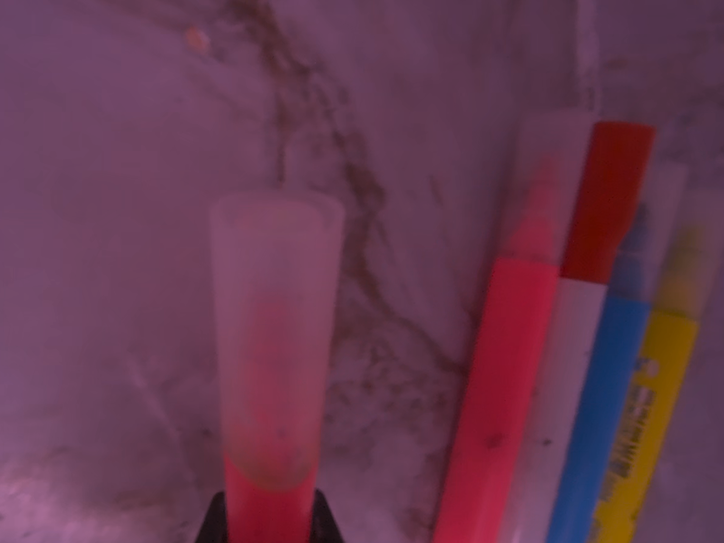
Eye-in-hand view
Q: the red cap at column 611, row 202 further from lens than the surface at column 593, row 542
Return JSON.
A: {"estimate": false}
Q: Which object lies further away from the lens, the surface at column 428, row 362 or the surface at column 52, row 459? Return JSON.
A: {"estimate": "surface at column 428, row 362"}
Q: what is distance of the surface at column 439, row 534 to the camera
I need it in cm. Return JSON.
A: {"estimate_cm": 12.6}
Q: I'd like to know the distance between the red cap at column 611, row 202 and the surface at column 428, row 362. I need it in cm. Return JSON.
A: {"estimate_cm": 5.9}
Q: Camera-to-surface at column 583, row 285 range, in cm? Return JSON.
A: {"estimate_cm": 12.3}
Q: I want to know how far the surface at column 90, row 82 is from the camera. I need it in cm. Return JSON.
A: {"estimate_cm": 7.3}
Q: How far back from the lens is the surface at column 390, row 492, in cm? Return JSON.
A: {"estimate_cm": 12.3}
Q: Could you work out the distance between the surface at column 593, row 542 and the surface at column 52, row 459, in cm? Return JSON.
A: {"estimate_cm": 16.0}
